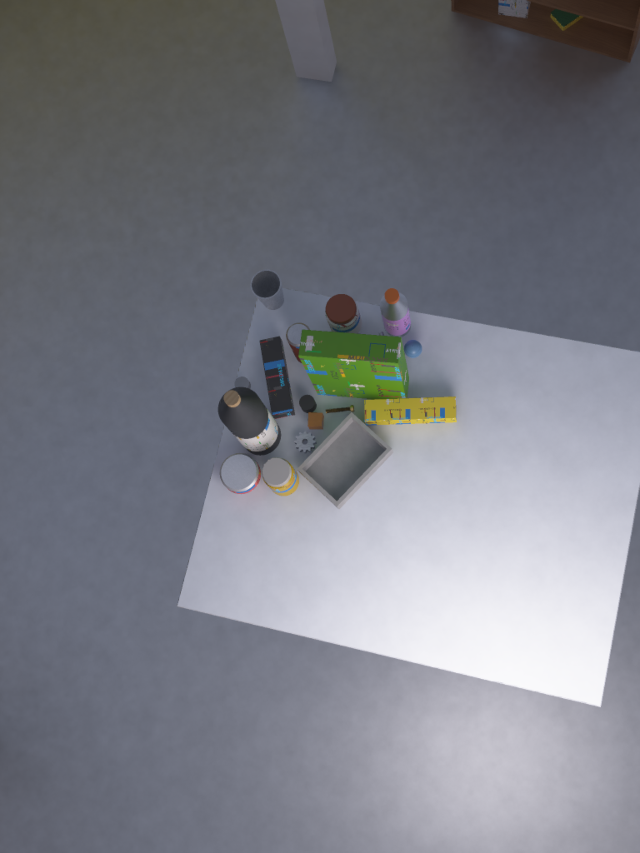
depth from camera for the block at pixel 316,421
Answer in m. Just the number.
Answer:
2.39
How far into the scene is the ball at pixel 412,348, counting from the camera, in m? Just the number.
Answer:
2.39
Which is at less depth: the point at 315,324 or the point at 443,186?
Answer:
point at 315,324
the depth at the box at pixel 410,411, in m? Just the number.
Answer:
2.36
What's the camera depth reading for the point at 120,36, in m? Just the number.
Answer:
3.82
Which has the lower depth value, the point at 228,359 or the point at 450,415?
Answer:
point at 450,415
